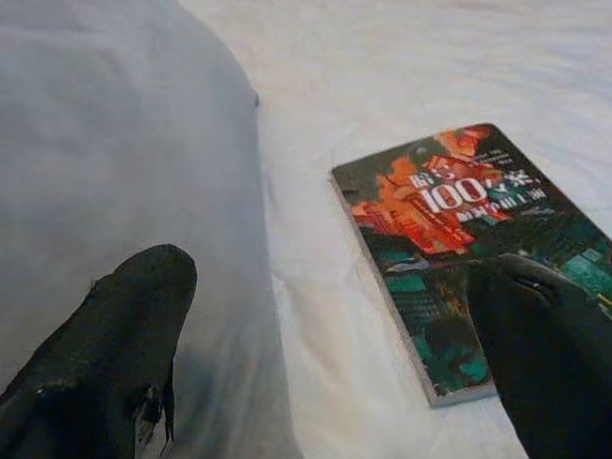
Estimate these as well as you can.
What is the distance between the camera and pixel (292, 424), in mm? That's 238 millimeters.
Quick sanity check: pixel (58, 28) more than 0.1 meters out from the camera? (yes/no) Yes
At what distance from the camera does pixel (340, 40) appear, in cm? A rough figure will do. 59 centimeters.
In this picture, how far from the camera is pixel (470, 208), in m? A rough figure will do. It's roughly 0.32 meters from the lens.
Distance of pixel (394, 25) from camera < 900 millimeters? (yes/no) Yes
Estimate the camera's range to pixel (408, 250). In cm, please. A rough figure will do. Around 30 centimeters.
